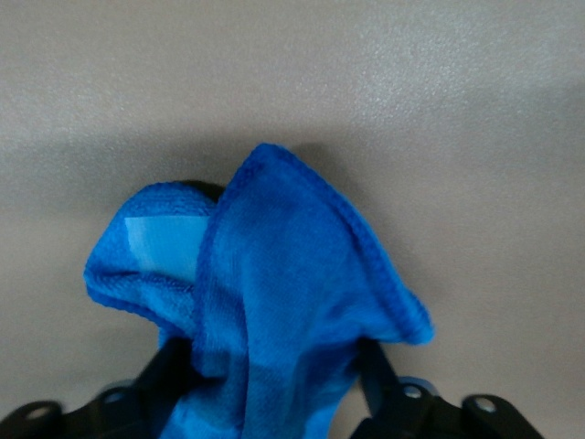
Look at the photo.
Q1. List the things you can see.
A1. Blue cloth, black gripper fingers, grey surface

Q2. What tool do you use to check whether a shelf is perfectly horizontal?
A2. A spirit level

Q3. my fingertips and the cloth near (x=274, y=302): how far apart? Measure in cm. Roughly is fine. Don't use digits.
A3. six centimetres

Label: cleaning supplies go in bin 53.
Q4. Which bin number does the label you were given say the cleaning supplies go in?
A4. The label says they go in bin 53.

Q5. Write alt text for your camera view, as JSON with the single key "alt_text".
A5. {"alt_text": "A fuzzy blue cloth between two black gripper fingers, against a plain greyish surface."}

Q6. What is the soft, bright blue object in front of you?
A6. A cloth

